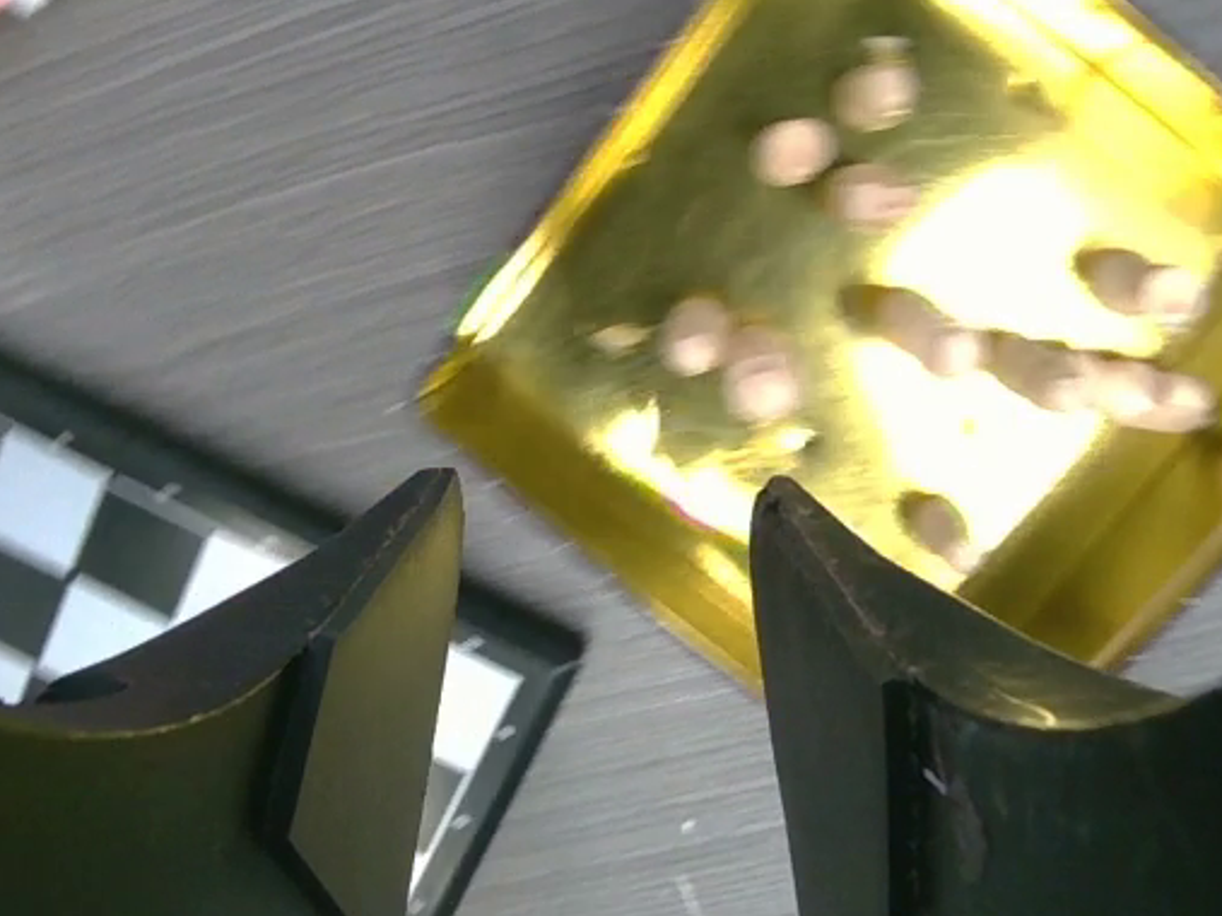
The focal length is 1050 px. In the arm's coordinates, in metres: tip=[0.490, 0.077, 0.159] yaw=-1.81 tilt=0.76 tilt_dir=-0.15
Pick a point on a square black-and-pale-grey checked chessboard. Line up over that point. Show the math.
Square black-and-pale-grey checked chessboard: at (47, 531)
Going straight down, the gripper lands at: (648, 370)
Error right in the image ~ -0.170 m
Error up in the image ~ -0.047 m
Image right, in the arm's axes = (cos(yaw), sin(yaw)) = (cos(-1.81), sin(-1.81)) = (-0.237, -0.972)
Image up, in the arm's axes = (-sin(yaw), cos(yaw)) = (0.972, -0.237)
Move = error right * image right + error up * image up = -0.170 * (-0.237, -0.972) + (-0.047) * (0.972, -0.237) = (-0.005, 0.176) m
Target = tip + move = (0.490, 0.077) + (-0.005, 0.176) = (0.485, 0.253) m
Distance to move = sqrt((-0.005)**2 + 0.176**2) = 0.176 m
Already lined up (within 0.02 m)? 0.176 >= 0.02, so no
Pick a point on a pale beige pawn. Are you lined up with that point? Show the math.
Pale beige pawn: at (1146, 290)
Going straight down, the gripper lands at: (648, 370)
Error right in the image ~ 0.118 m
Error up in the image ~ 0.025 m
Image right, in the arm's axes = (cos(yaw), sin(yaw)) = (cos(-1.81), sin(-1.81)) = (-0.237, -0.972)
Image up, in the arm's axes = (-sin(yaw), cos(yaw)) = (0.972, -0.237)
Move = error right * image right + error up * image up = 0.118 * (-0.237, -0.972) + 0.025 * (0.972, -0.237) = (-0.004, -0.121) m
Target = tip + move = (0.490, 0.077) + (-0.004, -0.121) = (0.486, -0.044) m
Distance to move = sqrt((-0.004)**2 + (-0.121)**2) = 0.121 m
Lined up (within 0.02 m)? 0.121 >= 0.02, so no
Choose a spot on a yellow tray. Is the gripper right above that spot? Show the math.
Yellow tray: at (1076, 145)
Going straight down, the gripper lands at: (648, 370)
Error right in the image ~ 0.110 m
Error up in the image ~ 0.060 m
Image right, in the arm's axes = (cos(yaw), sin(yaw)) = (cos(-1.81), sin(-1.81)) = (-0.237, -0.972)
Image up, in the arm's axes = (-sin(yaw), cos(yaw)) = (0.972, -0.237)
Move = error right * image right + error up * image up = 0.110 * (-0.237, -0.972) + 0.060 * (0.972, -0.237) = (0.032, -0.121) m
Target = tip + move = (0.490, 0.077) + (0.032, -0.121) = (0.522, -0.044) m
Distance to move = sqrt(0.032**2 + (-0.121)**2) = 0.125 m
Lined up (within 0.02 m)? 0.125 >= 0.02, so no
